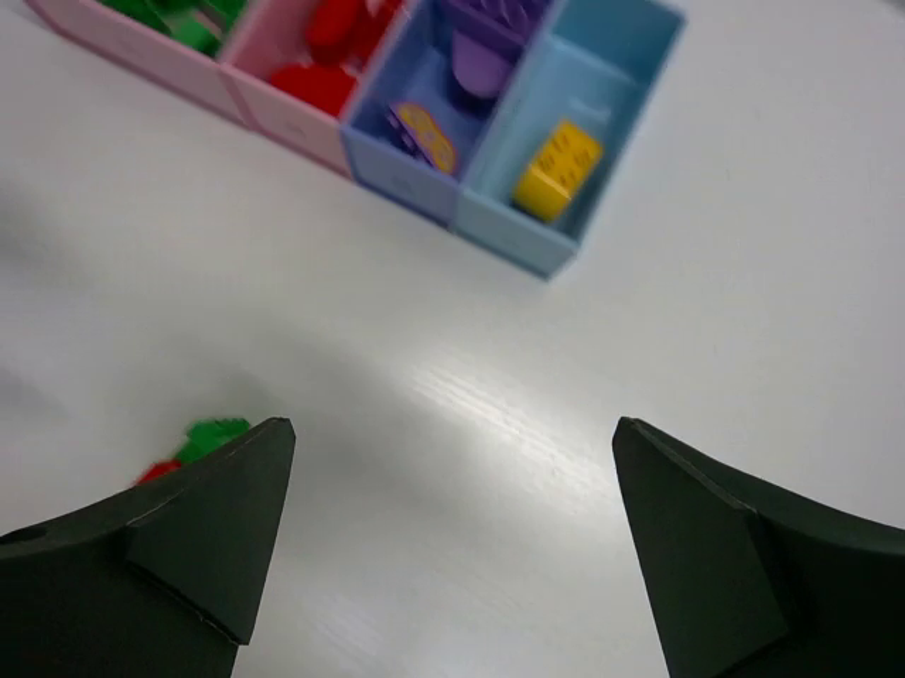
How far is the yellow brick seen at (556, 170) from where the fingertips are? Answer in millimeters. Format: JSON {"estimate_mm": 241}
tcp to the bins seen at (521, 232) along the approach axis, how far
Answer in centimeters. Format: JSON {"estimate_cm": 17.6}
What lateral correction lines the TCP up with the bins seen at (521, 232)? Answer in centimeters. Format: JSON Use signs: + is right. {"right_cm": 3.8}
